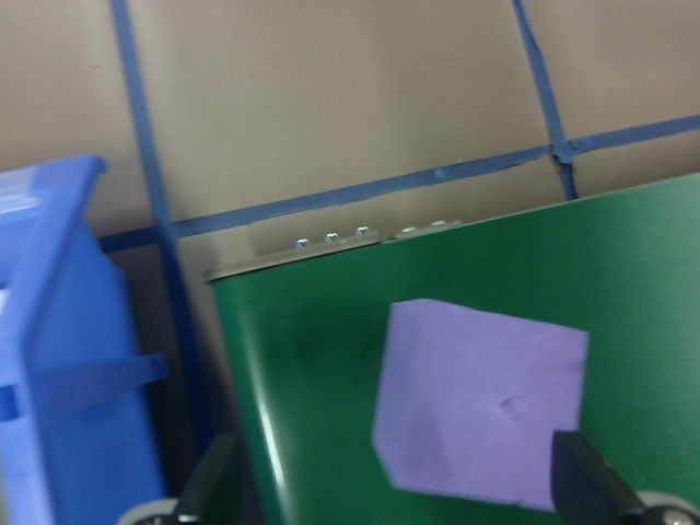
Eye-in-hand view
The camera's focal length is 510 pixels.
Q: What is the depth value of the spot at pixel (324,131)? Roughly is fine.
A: Roughly 30 cm.
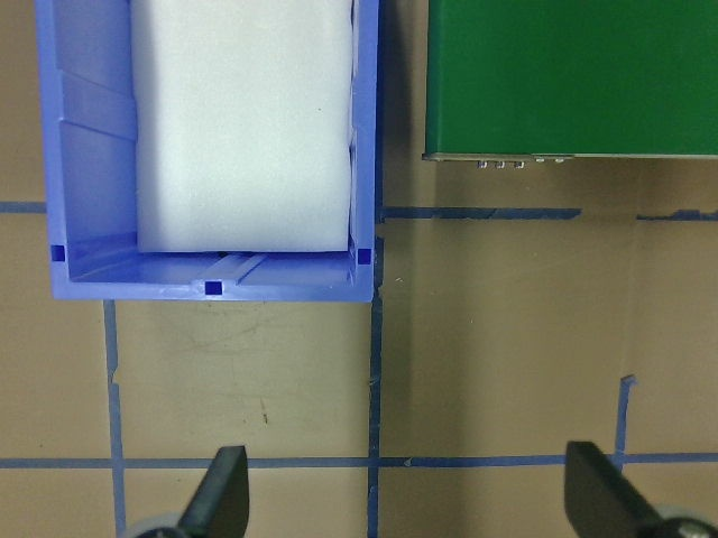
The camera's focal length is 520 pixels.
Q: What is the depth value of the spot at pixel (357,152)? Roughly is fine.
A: Roughly 32 cm.
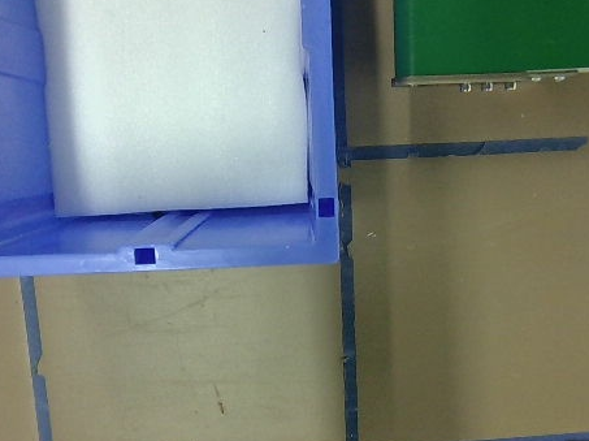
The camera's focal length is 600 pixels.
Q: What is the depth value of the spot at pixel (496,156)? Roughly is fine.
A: Roughly 44 cm.
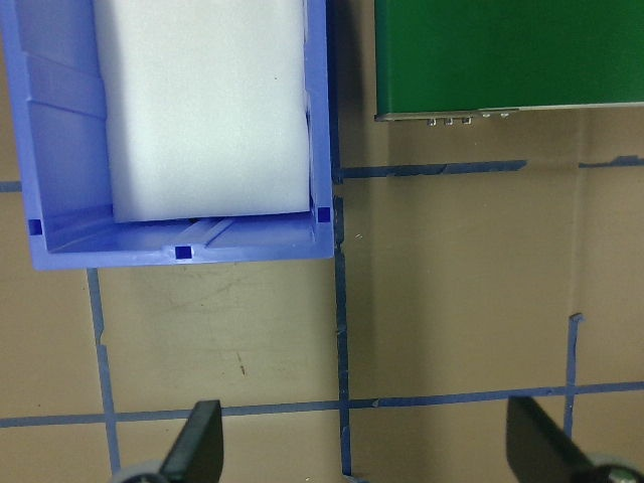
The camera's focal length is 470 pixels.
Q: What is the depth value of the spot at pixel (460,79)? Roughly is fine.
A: Roughly 36 cm.
